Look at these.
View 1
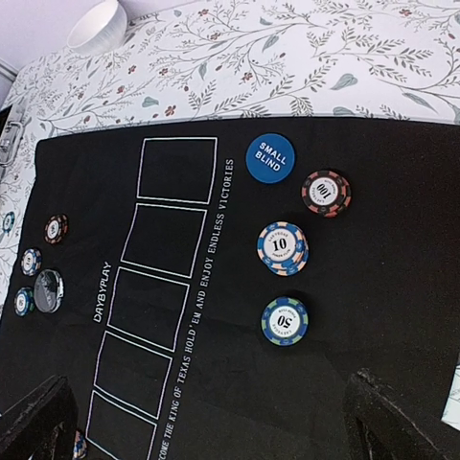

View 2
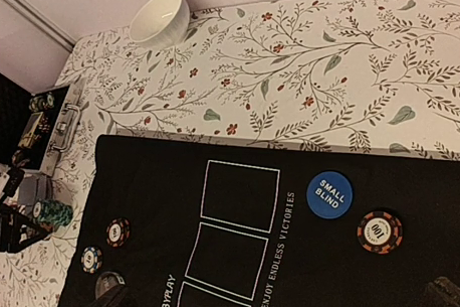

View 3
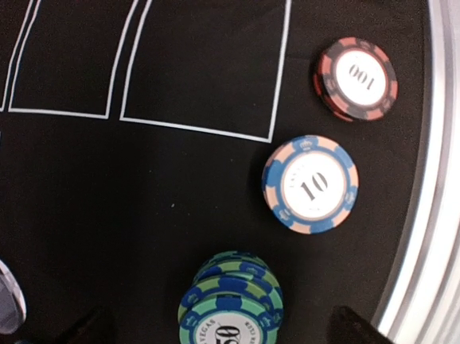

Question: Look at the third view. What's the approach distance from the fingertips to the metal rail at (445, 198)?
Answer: ~0.043 meters

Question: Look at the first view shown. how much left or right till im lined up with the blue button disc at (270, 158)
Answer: Right 0.060 meters

